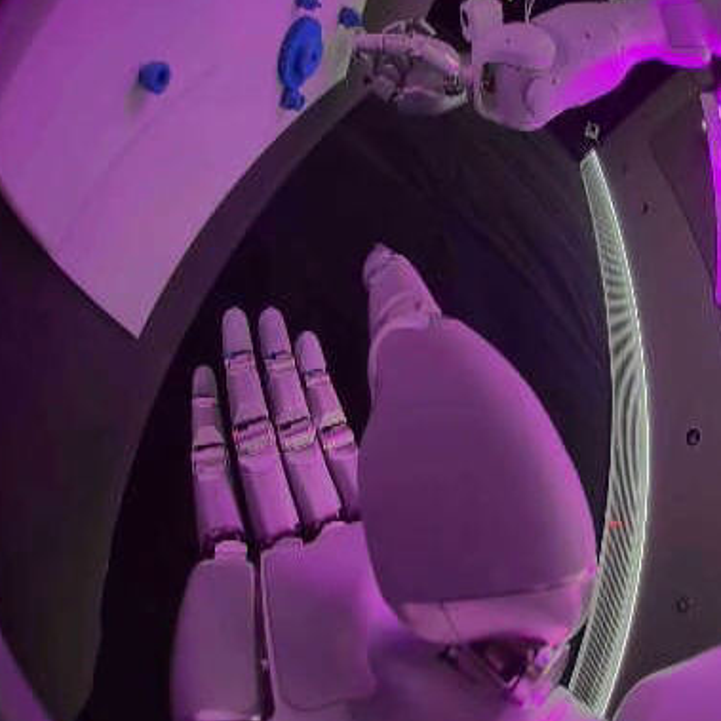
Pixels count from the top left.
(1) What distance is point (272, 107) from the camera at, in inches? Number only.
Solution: 8.2
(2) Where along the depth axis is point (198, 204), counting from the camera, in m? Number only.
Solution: 0.189
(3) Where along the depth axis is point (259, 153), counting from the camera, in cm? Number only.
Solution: 23.6
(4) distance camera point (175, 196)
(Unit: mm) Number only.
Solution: 156
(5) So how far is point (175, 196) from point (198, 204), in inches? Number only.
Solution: 1.4
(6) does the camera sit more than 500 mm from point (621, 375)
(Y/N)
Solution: Y
